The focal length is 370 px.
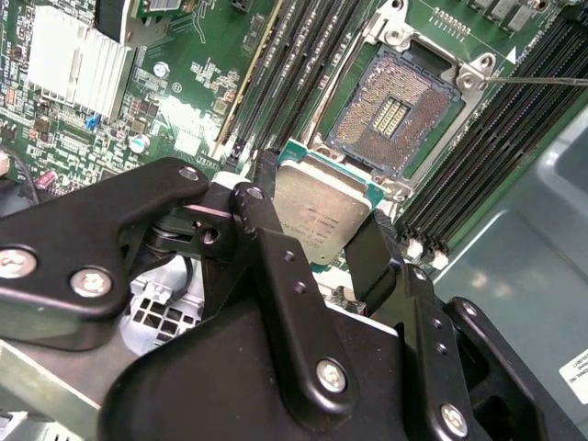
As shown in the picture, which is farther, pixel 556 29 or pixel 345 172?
pixel 556 29

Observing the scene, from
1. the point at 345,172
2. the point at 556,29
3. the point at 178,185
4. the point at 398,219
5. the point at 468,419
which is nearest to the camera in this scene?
the point at 468,419

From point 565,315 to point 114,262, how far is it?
0.19 meters

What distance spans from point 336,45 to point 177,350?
167 millimetres

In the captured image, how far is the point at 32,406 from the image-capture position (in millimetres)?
61

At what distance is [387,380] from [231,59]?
0.17 m

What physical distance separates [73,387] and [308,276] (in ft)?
0.16

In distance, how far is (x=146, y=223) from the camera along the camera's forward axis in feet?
0.29

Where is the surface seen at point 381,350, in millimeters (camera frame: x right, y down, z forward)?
(21, 32, 86)

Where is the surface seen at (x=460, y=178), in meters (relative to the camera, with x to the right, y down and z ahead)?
(0.101, -0.024, 0.218)

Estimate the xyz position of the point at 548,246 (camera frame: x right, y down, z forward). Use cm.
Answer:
(13.1, 1.5, 18.5)

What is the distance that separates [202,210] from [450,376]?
0.250ft

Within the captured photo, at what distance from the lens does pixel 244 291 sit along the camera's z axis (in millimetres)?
94

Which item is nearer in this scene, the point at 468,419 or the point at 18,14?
the point at 468,419

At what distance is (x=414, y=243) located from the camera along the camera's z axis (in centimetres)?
22.8

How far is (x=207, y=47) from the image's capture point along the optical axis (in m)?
0.19

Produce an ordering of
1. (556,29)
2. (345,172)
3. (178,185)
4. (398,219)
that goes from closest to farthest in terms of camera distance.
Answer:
(178,185)
(345,172)
(556,29)
(398,219)

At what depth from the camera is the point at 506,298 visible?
194 mm

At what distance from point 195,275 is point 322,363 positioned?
0.23 meters

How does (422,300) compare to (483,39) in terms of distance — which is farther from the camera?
(483,39)

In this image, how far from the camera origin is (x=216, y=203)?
113mm

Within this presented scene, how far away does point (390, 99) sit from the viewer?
0.20 meters

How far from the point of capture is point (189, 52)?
0.19 m
